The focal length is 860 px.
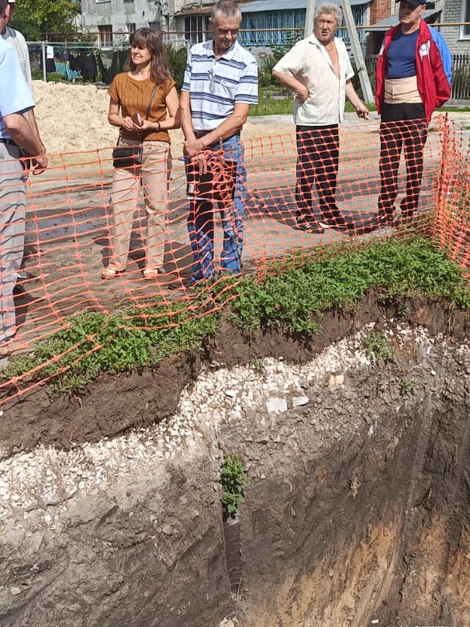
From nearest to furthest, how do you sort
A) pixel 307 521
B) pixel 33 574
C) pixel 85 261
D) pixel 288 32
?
pixel 33 574
pixel 307 521
pixel 85 261
pixel 288 32

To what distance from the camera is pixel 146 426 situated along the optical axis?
418 centimetres

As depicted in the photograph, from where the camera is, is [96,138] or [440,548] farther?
[96,138]

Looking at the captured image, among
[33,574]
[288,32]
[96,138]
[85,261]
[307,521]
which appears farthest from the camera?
[288,32]

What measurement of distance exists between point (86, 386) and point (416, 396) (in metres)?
2.18

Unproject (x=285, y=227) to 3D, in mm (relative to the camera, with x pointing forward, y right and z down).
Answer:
(6845, 390, -677)

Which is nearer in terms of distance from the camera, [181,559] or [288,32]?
[181,559]

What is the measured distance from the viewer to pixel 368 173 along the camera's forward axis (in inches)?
353

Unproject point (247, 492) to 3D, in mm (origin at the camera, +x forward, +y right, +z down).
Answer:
(4493, 64, 933)

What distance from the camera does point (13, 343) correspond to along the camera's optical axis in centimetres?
440

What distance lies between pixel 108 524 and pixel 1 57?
2294 millimetres

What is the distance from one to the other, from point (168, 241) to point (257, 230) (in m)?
1.12

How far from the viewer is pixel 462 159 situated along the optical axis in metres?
6.98

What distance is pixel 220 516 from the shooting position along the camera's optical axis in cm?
440

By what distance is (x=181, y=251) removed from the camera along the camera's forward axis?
6.37 meters

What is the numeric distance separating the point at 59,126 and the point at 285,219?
7087 millimetres

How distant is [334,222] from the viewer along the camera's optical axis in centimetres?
674

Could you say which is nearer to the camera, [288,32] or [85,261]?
[85,261]

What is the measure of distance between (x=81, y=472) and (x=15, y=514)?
36 cm

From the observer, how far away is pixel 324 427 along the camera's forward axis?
15.8 ft

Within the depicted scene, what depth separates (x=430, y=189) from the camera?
7236 millimetres

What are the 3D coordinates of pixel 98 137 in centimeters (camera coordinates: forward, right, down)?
(1294, -207, -266)

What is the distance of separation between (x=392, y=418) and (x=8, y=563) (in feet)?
8.11
